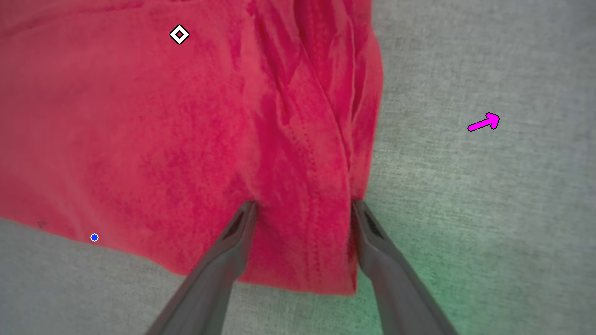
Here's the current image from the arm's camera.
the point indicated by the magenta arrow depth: 8.9 centimeters.
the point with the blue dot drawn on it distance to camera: 12.1 centimeters.
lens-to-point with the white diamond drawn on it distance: 10.7 centimeters.
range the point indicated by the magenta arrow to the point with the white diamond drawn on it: 14.3 centimeters.
